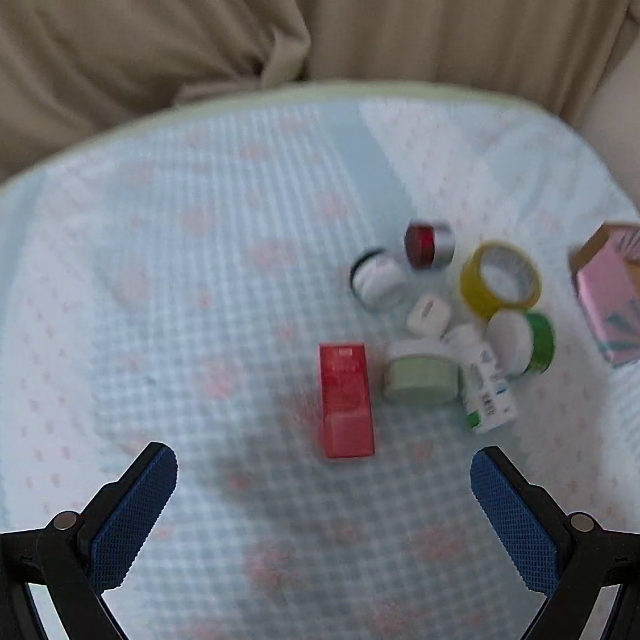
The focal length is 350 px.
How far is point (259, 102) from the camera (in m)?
0.478
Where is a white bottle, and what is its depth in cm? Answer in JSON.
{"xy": [483, 381], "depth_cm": 29.8}
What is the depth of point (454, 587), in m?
0.257
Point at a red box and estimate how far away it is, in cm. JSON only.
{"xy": [344, 398], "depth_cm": 28.7}
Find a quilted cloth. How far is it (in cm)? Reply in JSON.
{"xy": [155, 317], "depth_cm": 33.7}
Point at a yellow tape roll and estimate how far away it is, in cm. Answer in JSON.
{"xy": [501, 278], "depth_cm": 39.0}
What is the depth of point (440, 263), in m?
0.370
